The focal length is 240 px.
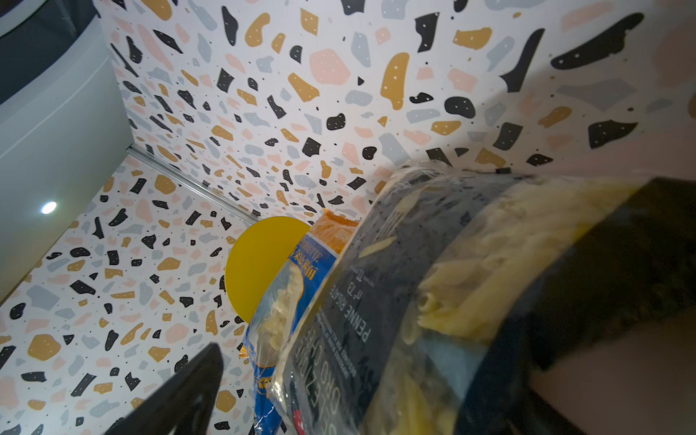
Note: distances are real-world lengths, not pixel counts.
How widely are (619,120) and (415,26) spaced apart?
0.806 feet

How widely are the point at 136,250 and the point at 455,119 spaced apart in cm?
94.7

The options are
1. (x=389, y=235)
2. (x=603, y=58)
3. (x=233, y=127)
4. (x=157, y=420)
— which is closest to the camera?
(x=157, y=420)

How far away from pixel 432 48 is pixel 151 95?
61.7 centimetres

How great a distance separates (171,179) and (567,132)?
1.018m

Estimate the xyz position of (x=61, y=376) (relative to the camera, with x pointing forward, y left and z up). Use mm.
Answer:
(648, 748, -402)

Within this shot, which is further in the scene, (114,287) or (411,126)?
(114,287)

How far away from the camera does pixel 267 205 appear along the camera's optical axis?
81.9cm

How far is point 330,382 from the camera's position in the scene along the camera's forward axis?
140 mm

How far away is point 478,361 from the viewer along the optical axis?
0.275 ft

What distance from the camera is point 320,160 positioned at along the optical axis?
0.535 metres

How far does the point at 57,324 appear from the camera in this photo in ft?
2.183

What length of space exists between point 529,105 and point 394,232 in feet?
0.870

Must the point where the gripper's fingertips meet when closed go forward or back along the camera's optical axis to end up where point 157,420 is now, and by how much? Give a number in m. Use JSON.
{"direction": "back", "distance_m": 0.032}

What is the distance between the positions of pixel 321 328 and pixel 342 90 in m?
0.328

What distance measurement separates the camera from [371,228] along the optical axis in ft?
0.639

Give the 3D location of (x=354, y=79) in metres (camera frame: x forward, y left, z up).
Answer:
(0.357, -0.017, 0.185)

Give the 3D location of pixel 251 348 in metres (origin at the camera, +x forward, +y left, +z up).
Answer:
(0.349, 0.130, -0.177)

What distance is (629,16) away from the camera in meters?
0.210

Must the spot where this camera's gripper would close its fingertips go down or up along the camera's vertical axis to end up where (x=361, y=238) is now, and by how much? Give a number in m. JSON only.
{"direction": "up", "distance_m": 0.033}

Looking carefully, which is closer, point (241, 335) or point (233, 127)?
point (233, 127)

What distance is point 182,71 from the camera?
473 millimetres

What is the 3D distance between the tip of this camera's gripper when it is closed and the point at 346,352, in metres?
0.052

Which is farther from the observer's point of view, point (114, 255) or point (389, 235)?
point (114, 255)

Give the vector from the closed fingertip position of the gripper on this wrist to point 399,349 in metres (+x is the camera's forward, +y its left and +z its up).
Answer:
(0.016, -0.027, -0.006)

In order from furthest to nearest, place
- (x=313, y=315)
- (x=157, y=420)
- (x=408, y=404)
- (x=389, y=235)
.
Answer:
(x=313, y=315), (x=389, y=235), (x=408, y=404), (x=157, y=420)

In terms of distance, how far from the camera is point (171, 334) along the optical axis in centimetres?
77.8
